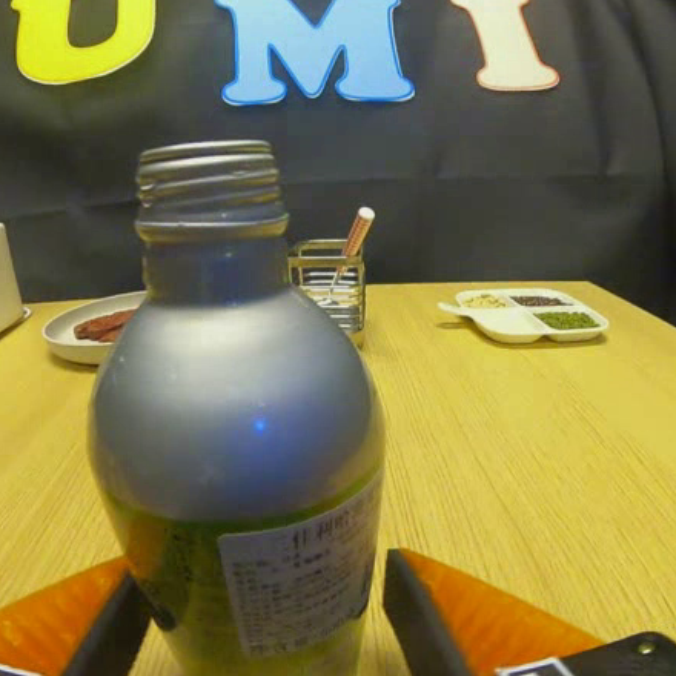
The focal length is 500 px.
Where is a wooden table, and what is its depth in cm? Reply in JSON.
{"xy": [630, 467], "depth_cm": 23.9}
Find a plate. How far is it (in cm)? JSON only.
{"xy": [66, 341], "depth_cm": 47.6}
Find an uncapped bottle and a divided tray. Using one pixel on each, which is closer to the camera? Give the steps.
Uncapped bottle: pixel (235, 452), depth ~ 8.3 cm
Divided tray: pixel (527, 315), depth ~ 44.5 cm
Depths: 8.3 < 44.5
Closer: uncapped bottle
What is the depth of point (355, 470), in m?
0.09
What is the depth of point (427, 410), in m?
0.33
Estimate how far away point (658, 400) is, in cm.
29.8
